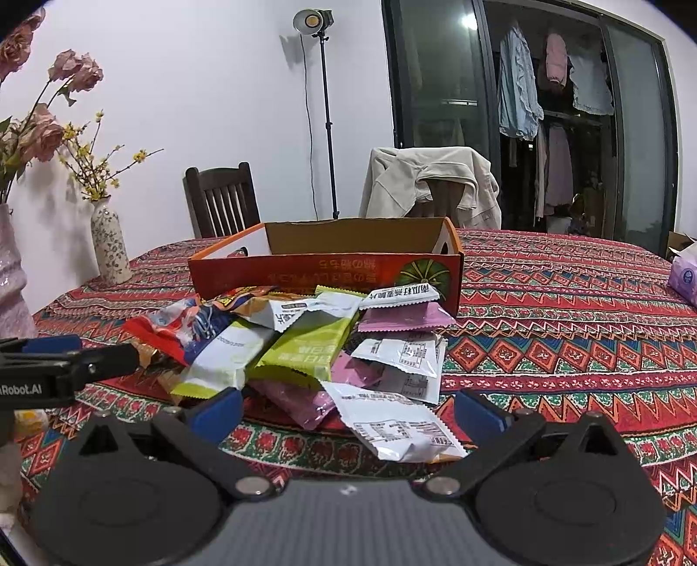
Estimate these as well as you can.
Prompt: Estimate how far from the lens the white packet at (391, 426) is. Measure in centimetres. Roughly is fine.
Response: approx. 16 cm

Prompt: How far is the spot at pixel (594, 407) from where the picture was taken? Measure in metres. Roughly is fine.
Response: approx. 0.19 m

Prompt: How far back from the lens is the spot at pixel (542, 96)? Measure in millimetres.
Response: approx. 2022 mm

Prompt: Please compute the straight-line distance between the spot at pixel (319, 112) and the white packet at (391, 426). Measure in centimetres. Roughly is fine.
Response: approx. 196 cm

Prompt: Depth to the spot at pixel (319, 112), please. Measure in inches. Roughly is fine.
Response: approx. 65 in

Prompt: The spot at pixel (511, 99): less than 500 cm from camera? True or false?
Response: true

